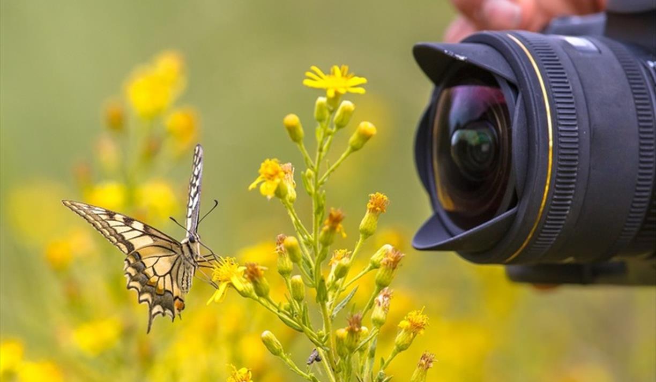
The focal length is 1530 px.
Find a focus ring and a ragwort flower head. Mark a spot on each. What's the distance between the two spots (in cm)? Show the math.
Focus ring: at (561, 150), depth ~ 52.1 cm
Ragwort flower head: at (334, 81), depth ~ 49.6 cm
Gap across the image ~ 8.0 cm
Depth gap = 52.1 - 49.6 = 2.5 cm
Straight-line distance = sqrt(gap across the image**2 + depth gap**2) = sqrt(8.0**2 + 2.5**2) = 8.4 cm
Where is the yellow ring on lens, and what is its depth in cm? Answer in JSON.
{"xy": [550, 153], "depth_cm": 51.9}
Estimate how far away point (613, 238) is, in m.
0.548
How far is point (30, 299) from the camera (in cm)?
76.8
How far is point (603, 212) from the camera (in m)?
0.538
